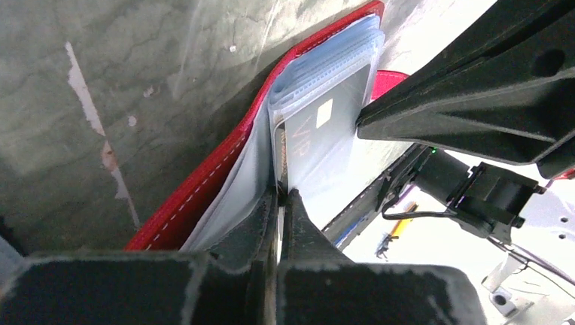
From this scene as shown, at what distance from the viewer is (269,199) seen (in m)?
0.126

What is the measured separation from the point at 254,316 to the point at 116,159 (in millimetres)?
62

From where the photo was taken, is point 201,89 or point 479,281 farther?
point 479,281

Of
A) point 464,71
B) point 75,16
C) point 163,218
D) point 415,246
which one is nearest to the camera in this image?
point 75,16

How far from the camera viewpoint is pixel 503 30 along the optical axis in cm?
11.0

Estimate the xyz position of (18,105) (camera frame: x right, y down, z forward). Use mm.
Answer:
(-55, -12, 67)

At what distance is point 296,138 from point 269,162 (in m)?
0.014

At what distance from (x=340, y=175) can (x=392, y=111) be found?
5.7cm

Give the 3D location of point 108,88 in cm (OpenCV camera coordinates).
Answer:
(-4.3, -1.8, 7.9)

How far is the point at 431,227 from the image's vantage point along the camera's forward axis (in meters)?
0.934

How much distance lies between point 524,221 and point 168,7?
0.404 meters

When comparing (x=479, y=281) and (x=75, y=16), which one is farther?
(x=479, y=281)

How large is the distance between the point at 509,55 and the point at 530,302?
0.873 metres

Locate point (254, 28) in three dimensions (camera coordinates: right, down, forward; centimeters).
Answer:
(-1.0, -4.2, 10.1)

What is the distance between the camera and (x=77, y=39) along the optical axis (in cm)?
6.8

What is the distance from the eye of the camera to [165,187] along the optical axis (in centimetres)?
11.3

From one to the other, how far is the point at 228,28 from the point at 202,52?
0.41 inches

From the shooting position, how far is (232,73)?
0.106 m

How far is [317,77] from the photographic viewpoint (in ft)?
0.385

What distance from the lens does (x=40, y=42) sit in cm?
6.4

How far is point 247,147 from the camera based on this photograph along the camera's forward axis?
10.9 centimetres

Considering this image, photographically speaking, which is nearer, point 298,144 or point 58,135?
point 58,135

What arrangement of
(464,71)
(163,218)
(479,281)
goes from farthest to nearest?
(479,281) → (464,71) → (163,218)
